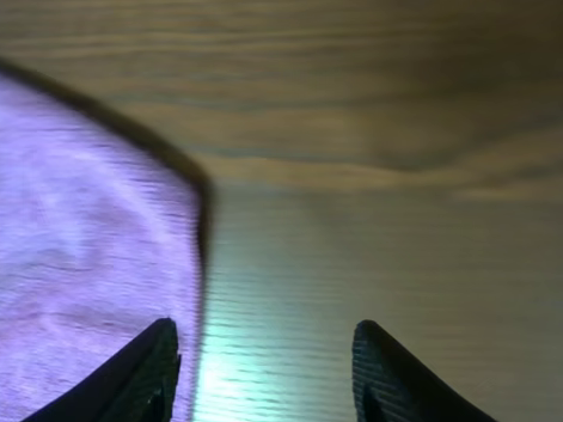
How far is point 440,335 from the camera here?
21.3 cm

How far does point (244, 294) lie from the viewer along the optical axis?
0.221 metres

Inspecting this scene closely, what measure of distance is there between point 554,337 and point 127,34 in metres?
0.284

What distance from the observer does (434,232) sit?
20.9 cm

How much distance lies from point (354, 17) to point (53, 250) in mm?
219

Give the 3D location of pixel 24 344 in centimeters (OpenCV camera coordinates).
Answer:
(-16.3, 8.5, 23.7)

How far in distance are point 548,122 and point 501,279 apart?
0.083 m

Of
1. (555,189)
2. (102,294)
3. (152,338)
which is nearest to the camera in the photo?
(152,338)

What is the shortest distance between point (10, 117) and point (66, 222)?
0.072m

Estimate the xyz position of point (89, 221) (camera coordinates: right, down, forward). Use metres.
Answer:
(-0.115, 0.006, 0.226)

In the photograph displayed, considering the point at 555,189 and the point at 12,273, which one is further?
the point at 12,273

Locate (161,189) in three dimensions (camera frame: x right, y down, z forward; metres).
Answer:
(-0.068, -0.012, 0.218)

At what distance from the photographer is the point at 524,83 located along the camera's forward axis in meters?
0.199

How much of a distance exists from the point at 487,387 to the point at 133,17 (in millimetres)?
283

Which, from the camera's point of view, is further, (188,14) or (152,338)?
(188,14)

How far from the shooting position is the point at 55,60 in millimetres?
220

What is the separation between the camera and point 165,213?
0.720ft

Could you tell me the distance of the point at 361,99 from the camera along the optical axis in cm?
20.7

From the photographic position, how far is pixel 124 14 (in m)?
0.214

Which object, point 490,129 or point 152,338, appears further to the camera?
point 490,129

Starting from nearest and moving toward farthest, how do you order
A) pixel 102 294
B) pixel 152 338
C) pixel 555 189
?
1. pixel 152 338
2. pixel 555 189
3. pixel 102 294

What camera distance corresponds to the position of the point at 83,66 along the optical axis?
21.9 cm

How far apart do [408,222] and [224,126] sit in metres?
0.113
